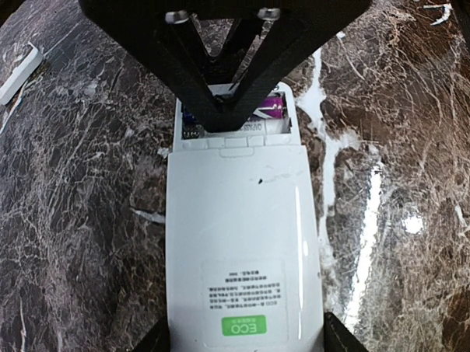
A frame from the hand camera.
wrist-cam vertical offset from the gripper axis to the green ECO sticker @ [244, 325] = Up 1.2 cm.
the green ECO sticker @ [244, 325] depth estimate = 8.1 cm.
